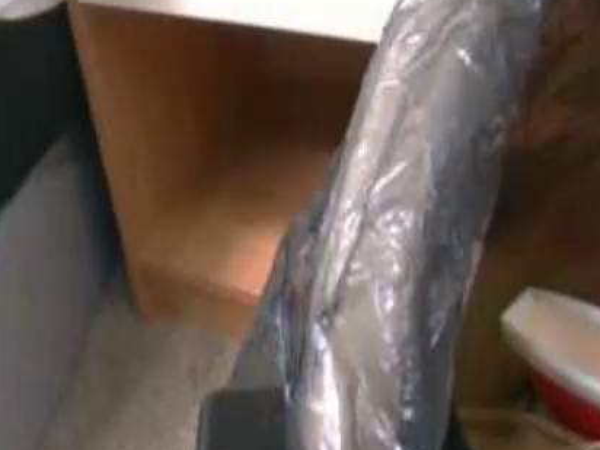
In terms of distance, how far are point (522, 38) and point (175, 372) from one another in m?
0.67

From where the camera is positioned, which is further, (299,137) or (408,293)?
(299,137)

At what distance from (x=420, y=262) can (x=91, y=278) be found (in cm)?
62.7

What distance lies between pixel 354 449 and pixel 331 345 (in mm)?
12

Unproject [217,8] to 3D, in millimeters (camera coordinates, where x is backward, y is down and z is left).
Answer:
(-556, -122, 64)

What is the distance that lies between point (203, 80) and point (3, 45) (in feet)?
0.81

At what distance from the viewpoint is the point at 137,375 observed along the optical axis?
2.455 ft

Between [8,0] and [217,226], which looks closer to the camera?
[8,0]

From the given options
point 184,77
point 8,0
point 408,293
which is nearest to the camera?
point 408,293

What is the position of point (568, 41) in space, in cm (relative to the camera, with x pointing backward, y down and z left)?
(-16.8, -3.0, -5.9)

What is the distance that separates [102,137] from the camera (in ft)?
2.08

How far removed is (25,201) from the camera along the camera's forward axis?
1.954 ft

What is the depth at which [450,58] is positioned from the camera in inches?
4.46

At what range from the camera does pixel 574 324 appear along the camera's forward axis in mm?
216

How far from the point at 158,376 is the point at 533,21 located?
671 mm

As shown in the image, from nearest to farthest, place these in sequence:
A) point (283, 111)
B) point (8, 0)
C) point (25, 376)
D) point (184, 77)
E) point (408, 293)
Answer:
point (408, 293)
point (8, 0)
point (25, 376)
point (184, 77)
point (283, 111)

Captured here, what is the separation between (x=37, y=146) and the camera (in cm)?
59.5

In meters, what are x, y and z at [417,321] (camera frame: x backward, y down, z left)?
(-0.106, 0.011, -0.017)

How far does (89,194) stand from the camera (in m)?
0.68

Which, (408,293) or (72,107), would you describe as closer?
(408,293)

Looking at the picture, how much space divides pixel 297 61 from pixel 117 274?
289 mm

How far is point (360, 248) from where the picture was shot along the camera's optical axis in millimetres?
110

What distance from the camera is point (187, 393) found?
72.4cm
